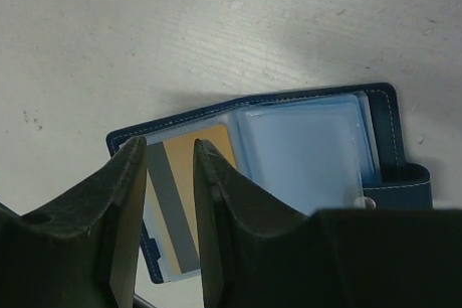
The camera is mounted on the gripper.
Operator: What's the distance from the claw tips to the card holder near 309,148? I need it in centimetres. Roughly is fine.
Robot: 9 cm.
